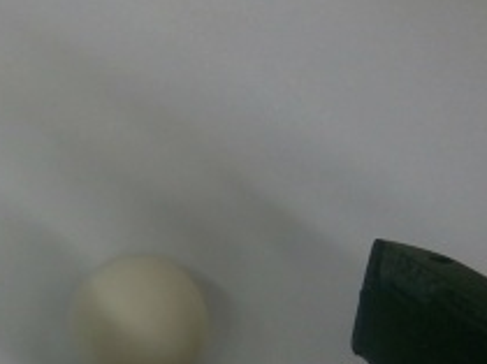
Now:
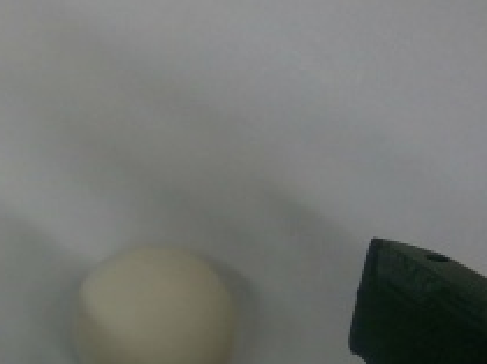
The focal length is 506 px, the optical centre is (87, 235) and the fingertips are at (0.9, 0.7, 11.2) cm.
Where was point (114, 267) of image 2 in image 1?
[108, 271]
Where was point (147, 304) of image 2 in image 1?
[133, 302]
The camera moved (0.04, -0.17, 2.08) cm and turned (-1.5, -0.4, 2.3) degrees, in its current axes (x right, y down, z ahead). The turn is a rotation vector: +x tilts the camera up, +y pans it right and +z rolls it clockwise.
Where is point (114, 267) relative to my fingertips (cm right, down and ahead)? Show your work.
In image 1: (108, 271)
Lens distortion: small, but the point shifts too little to triangulate reliably
Depth by eye ≈ 12.0 cm
Right of the camera = (x - centre x) × depth / focal length = (114 - 87) × 12.0 / 506 = 0.6 cm
Down from the camera = (y - centre y) × depth / focal length = (267 - 235) × 12.0 / 506 = 0.8 cm
From the fingertips = (right, down, depth) - fingertips = (0.6, 0.8, 12.0) - (0.9, 0.7, 11.2) = (-0.3, 0.1, 0.8) cm
Would closing now pinch that exact spot? maybe
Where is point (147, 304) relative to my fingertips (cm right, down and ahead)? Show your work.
In image 1: (133, 302)
Lens distortion: small
Without the rotation = (133, 302) rotated by (1.5, 0.4, -2.3) degrees = (139, 287)
Shift in y = 287 - 304 = -17 px
Pixels from centre = 287 - 235 = 52 px
Depth = (focal length × move down - pixels from centre × move ahead) / shift = (506 × (-0.17) - 52 × 2.08) / (-17) = (-86.02 - 108.16) / (-17) = -194.18 / (-17) = 11.4 cm
Right of the camera = (x - centre x) × depth / focal length = (147 - 87) × 11.4 / 506 = 1.4 cm
Down from the camera = (y - centre y) × depth / focal length = (304 - 235) × 11.4 / 506 = 1.6 cm
From the fingertips = (right, down, depth) - fingertips = (1.4, 1.6, 11.4) - (0.9, 0.7, 11.2) = (0.5, 0.9, 0.2) cm
Would closing now pinch that exact spot? yes
